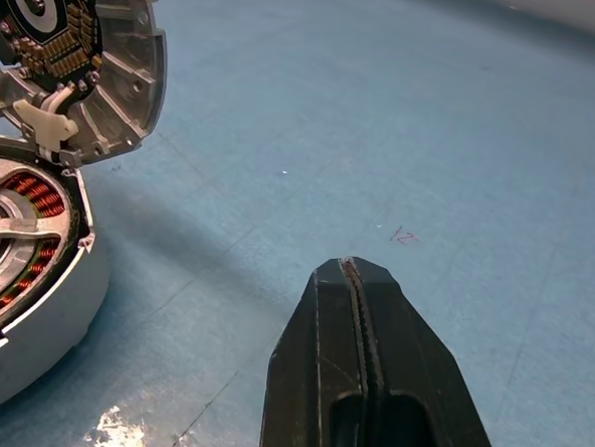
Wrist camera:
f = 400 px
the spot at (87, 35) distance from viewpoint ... 11.6 centimeters
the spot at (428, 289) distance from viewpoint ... 17.6 centimeters
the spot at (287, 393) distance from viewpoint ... 6.1 centimeters
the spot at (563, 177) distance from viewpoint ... 25.0 centimeters
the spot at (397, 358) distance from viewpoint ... 6.4 centimeters
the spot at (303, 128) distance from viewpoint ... 23.5 centimeters
